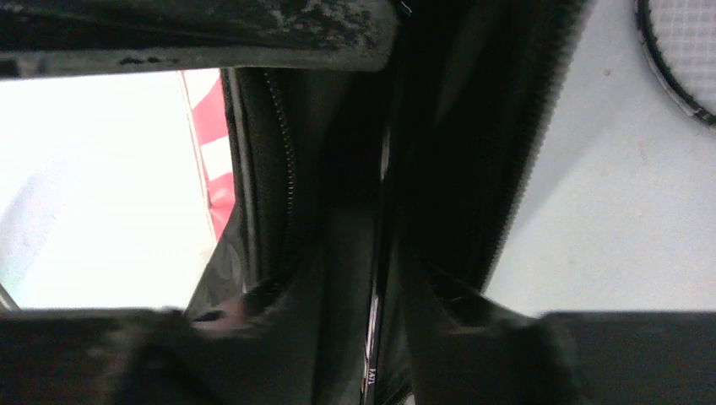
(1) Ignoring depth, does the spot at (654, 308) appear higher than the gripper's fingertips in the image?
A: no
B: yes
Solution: A
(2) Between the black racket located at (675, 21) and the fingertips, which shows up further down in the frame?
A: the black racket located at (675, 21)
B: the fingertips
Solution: B
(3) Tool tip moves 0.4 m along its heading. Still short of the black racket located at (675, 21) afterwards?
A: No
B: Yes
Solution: A
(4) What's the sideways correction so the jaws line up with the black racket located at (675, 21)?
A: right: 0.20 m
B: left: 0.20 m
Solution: A
